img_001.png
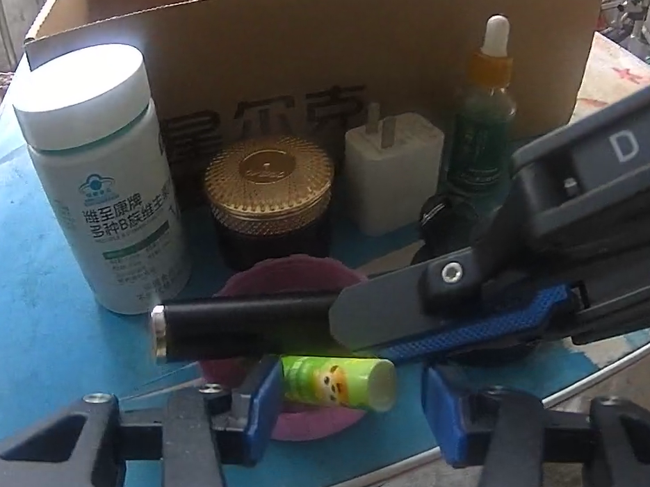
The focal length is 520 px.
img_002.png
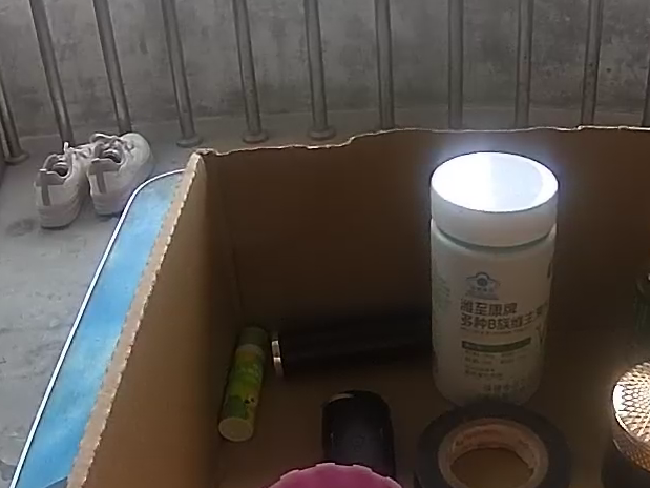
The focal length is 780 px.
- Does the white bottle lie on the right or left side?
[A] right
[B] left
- A
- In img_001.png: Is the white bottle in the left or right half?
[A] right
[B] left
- B
